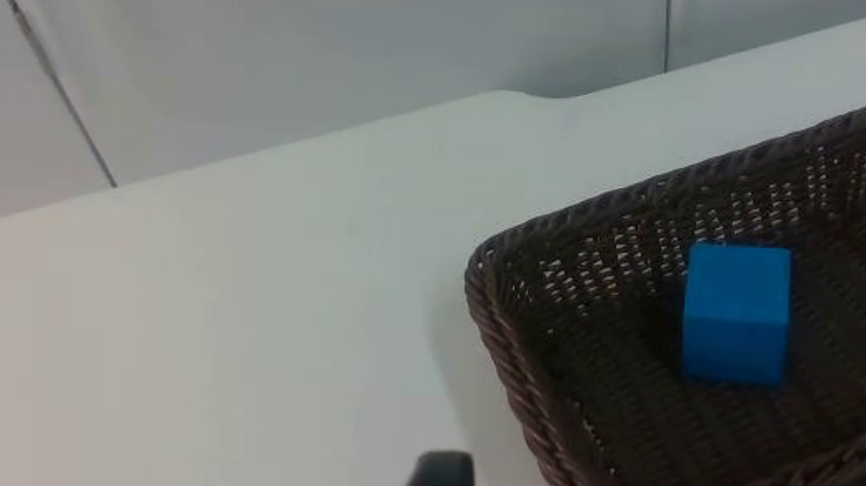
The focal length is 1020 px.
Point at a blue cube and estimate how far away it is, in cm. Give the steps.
Location: (736, 305)
Edge pixels: (732, 379), (742, 245)
Size in pixels = sqrt((742 - 732)**2 + (379 - 245)**2) = 134 px
Physical size ~ 6.8 cm
Distance from the camera = focal length * physical size / size in pixels = 1020 * 6.8 / 134 = 51.8 cm
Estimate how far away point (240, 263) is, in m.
0.635
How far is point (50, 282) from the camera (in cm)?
63.9
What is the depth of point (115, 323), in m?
0.612
